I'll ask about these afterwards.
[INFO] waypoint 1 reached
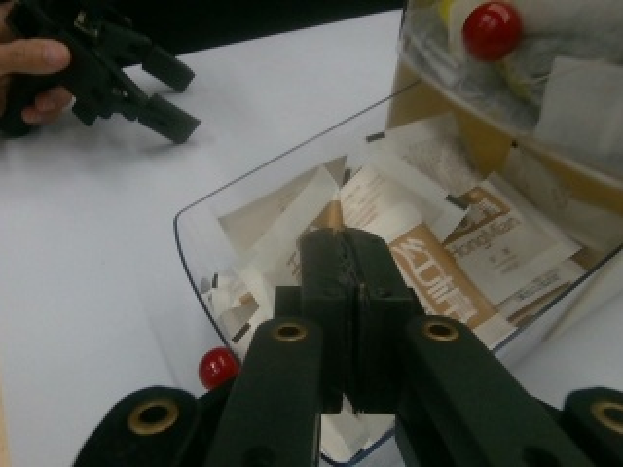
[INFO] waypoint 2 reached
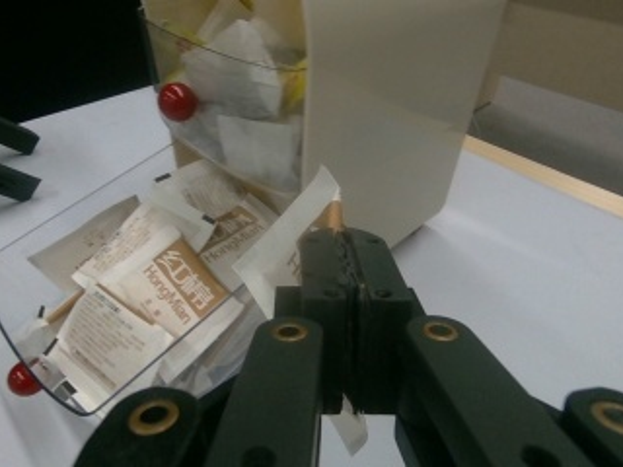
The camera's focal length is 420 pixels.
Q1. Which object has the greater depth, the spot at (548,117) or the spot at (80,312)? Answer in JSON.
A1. {"result": "spot at (548,117)"}

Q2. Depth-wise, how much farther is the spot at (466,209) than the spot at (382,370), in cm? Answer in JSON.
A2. {"result_cm": 28.0}

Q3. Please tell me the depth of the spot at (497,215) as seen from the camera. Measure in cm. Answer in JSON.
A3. {"result_cm": 35.6}

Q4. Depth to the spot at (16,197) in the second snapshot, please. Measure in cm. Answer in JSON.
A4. {"result_cm": 33.6}

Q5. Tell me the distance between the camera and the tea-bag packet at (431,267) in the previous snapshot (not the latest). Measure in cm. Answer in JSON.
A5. {"result_cm": 15.8}

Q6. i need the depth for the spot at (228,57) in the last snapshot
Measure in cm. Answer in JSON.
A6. {"result_cm": 16.3}

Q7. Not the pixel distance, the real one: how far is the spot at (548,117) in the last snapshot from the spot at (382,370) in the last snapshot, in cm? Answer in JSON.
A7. {"result_cm": 193.6}

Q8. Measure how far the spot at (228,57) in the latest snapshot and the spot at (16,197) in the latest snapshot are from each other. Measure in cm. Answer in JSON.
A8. {"result_cm": 27.3}

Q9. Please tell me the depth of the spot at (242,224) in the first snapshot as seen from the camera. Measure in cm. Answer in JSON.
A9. {"result_cm": 19.2}

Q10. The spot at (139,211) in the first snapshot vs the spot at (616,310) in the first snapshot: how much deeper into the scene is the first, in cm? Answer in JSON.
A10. {"result_cm": 3.7}

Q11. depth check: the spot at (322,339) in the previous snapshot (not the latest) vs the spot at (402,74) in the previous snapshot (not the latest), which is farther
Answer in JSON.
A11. {"result": "spot at (402,74) in the previous snapshot (not the latest)"}

